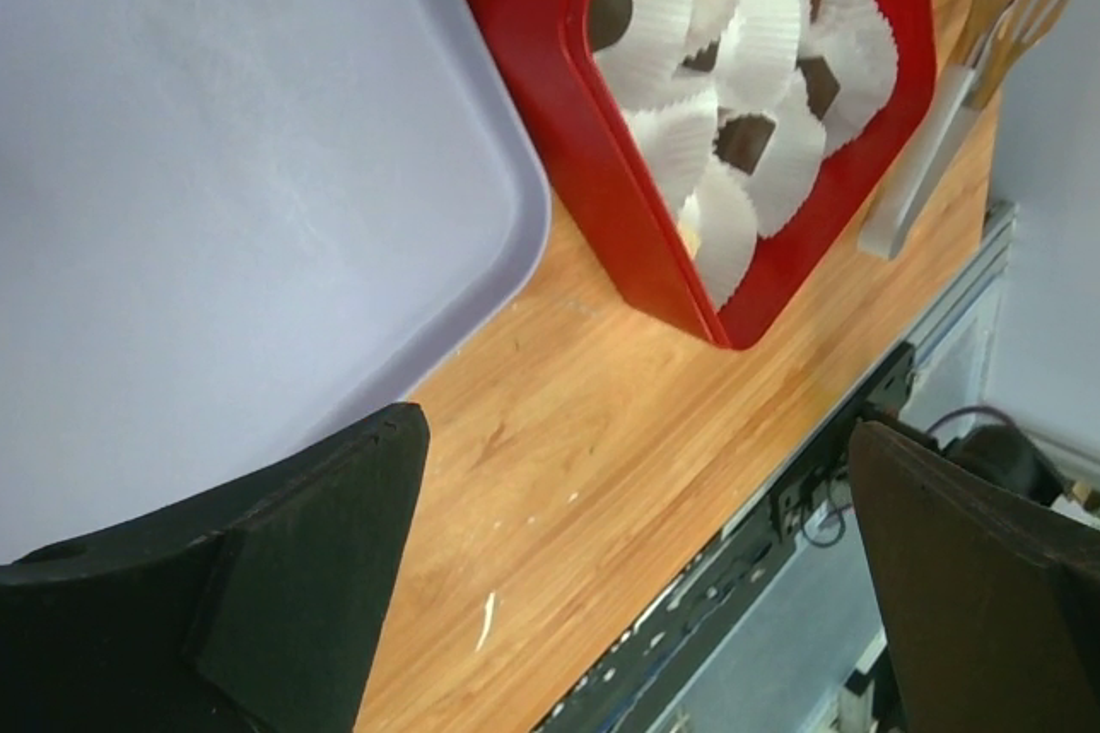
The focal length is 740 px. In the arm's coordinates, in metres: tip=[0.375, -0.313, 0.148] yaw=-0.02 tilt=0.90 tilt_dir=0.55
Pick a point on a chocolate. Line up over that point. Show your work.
Chocolate: pixel (610, 2)
Spot straight below the gripper: (337, 262)
Offset right in the picture ≈ 0.100 m
Offset up in the picture ≈ 0.075 m
Picture right, in the arm's axes = (cos(yaw), sin(yaw)) = (cos(-0.02), sin(-0.02)) = (1.000, -0.020)
Picture up, in the arm's axes = (-sin(yaw), cos(yaw)) = (0.020, 1.000)
Move = offset right × picture right + offset up × picture up = 0.100 × (1.000, -0.020) + 0.075 × (0.020, 1.000) = (0.102, 0.073) m
Target = tip + move = (0.375, -0.313) + (0.102, 0.073) = (0.477, -0.240) m
Length of the move = √(0.102² + 0.073²) = 0.125 m
Lined up already (within 0.02 m)? 0.125 ≥ 0.02, so no
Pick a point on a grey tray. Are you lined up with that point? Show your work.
Grey tray: pixel (222, 187)
Spot straight below the gripper: (337, 262)
Offset right in the picture ≈ -0.029 m
Offset up in the picture ≈ 0.029 m
Picture right, in the arm's axes = (cos(yaw), sin(yaw)) = (cos(-0.02), sin(-0.02)) = (1.000, -0.020)
Picture up, in the arm's axes = (-sin(yaw), cos(yaw)) = (0.020, 1.000)
Move = offset right × picture right + offset up × picture up = -0.029 × (1.000, -0.020) + 0.029 × (0.020, 1.000) = (-0.028, 0.030) m
Target = tip + move = (0.375, -0.313) + (-0.028, 0.030) = (0.347, -0.283) m
Length of the move = √((-0.028)² + 0.030²) = 0.041 m
Lined up (within 0.02 m)? 0.041 ≥ 0.02, so no
